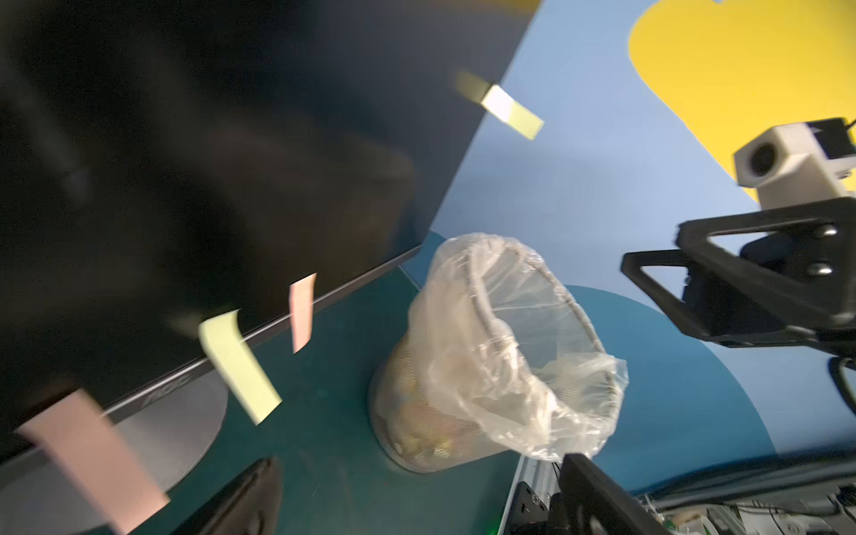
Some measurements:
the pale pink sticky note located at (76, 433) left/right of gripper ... left
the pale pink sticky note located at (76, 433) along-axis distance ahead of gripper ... 3 cm
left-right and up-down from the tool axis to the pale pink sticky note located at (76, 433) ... left: 15 cm and down: 3 cm
